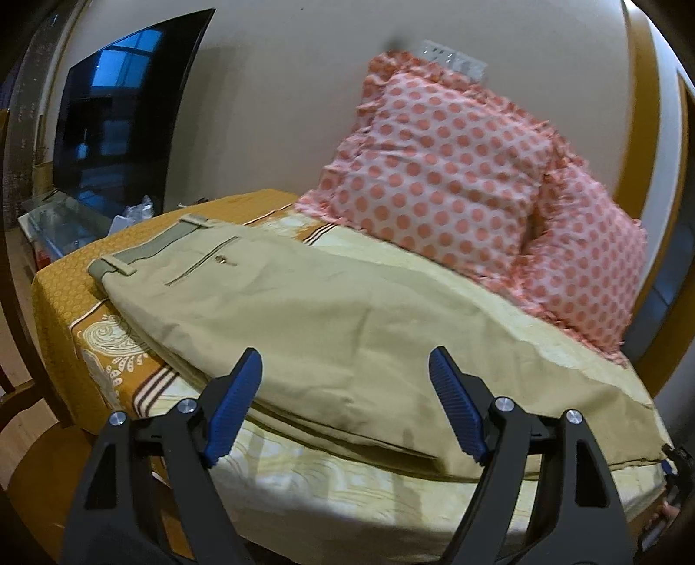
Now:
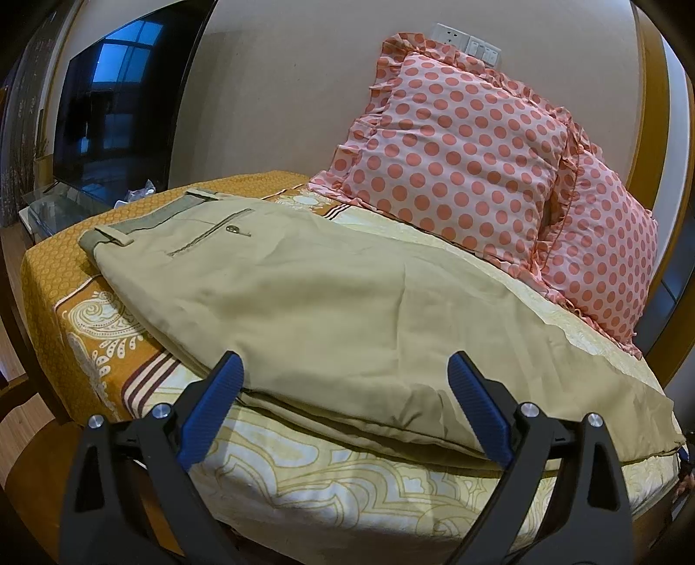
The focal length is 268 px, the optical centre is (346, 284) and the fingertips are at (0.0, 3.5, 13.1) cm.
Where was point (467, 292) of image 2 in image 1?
[434, 310]
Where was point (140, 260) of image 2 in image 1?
[142, 287]
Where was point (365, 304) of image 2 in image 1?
[331, 325]
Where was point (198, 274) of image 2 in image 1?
[191, 301]
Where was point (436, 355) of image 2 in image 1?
[393, 370]
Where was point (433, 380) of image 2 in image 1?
[385, 392]
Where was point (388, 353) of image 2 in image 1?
[347, 369]
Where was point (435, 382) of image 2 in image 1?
[386, 394]
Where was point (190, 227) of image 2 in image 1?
[184, 257]
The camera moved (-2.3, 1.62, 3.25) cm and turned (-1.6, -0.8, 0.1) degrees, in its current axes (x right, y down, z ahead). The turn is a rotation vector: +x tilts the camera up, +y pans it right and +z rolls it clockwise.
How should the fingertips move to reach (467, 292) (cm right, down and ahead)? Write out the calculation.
Same point in image 1: (434, 310)
Lens distortion: too large to triangulate
Depth ≈ 26.9 cm
Right of the camera ≈ 13.0 cm
Down from the camera ≈ 0.9 cm
From the fingertips = (right, down, depth) − fingertips = (13.0, 0.9, 26.9) − (0.0, 3.5, 13.1) = (13.0, -2.6, 13.8) cm
Is that point where the fingertips would close? no
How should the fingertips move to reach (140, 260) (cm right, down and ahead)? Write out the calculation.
Same point in image 1: (142, 287)
Lens distortion: too large to triangulate
Depth ≈ 14.2 cm
Right of the camera ≈ -14.1 cm
Down from the camera ≈ -1.6 cm
From the fingertips = (right, down, depth) − fingertips = (-14.1, -1.6, 14.2) − (0.0, 3.5, 13.1) = (-14.1, -5.1, 1.1) cm
Is that point where the fingertips would close? no
